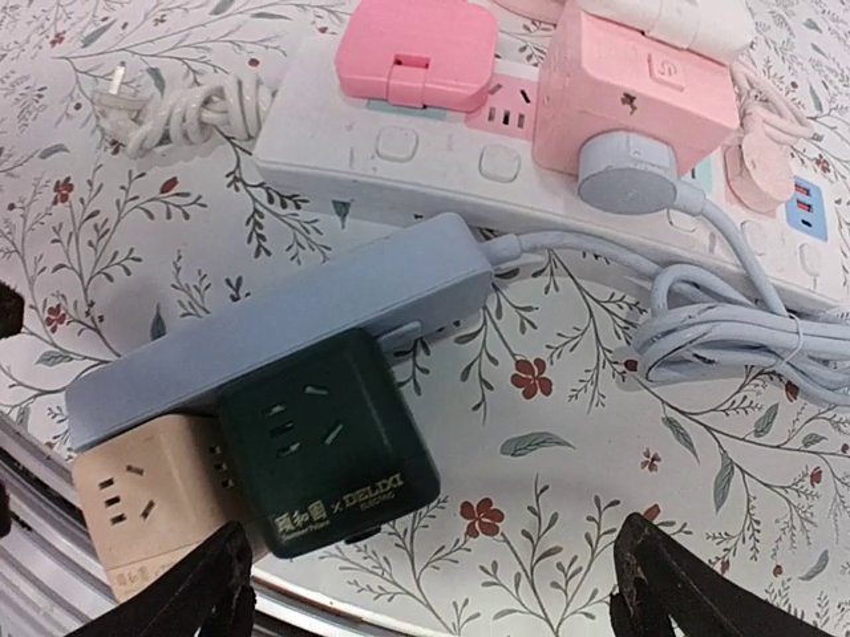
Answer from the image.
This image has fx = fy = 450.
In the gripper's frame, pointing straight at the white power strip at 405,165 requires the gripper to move up.
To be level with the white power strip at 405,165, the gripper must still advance 12 cm.
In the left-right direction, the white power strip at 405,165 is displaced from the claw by 1 cm left.
